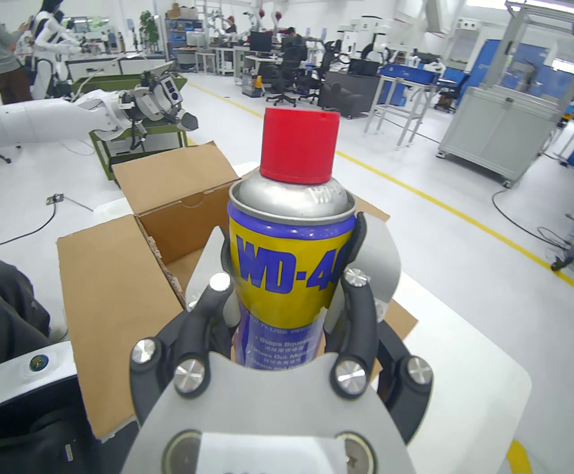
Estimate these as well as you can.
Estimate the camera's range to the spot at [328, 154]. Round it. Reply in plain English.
The camera sees the spot at [328, 154] at a depth of 9 cm.

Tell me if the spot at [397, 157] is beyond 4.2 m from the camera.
no

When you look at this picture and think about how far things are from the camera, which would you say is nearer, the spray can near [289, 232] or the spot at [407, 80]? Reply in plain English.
Of the two, the spray can near [289, 232] and the spot at [407, 80], the one nearest the camera is the spray can near [289, 232].

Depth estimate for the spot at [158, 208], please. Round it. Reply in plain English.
Seen from the camera, the spot at [158, 208] lies at a depth of 41 cm.

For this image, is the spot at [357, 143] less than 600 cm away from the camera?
yes

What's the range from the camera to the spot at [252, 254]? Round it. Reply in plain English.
Relative to the camera, the spot at [252, 254] sits at a depth of 9 cm.

